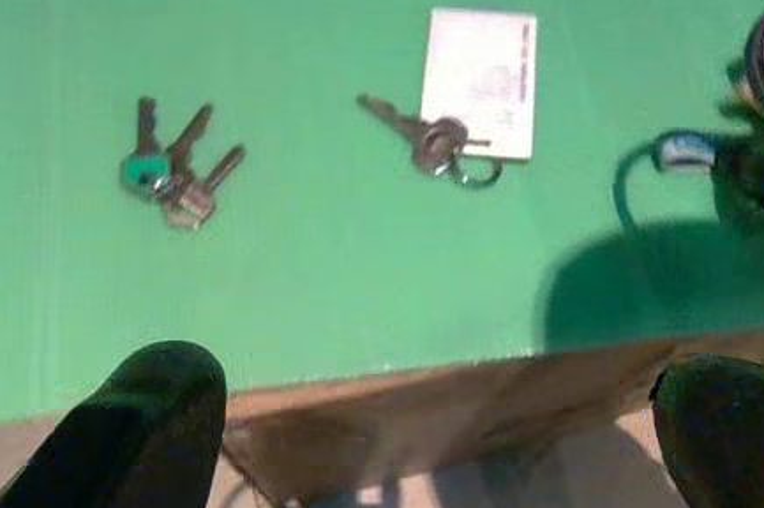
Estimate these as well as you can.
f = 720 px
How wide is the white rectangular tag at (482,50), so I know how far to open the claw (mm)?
Maybe 49 mm.

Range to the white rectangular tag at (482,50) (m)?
About 0.327 m.

